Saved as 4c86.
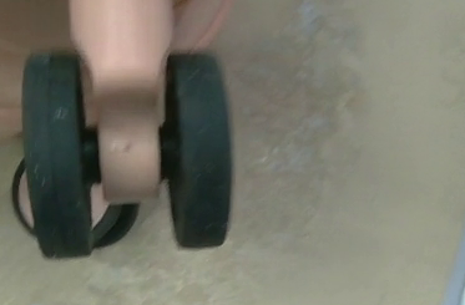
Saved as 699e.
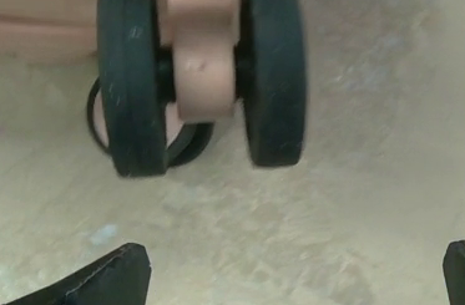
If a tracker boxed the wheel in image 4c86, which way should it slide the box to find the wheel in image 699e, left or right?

Right.

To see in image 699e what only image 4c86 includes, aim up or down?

Up.

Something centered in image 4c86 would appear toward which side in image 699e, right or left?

Right.

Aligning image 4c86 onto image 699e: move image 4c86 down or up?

Up.

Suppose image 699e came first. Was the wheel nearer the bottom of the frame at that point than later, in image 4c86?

No.

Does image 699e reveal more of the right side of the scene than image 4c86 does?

No.

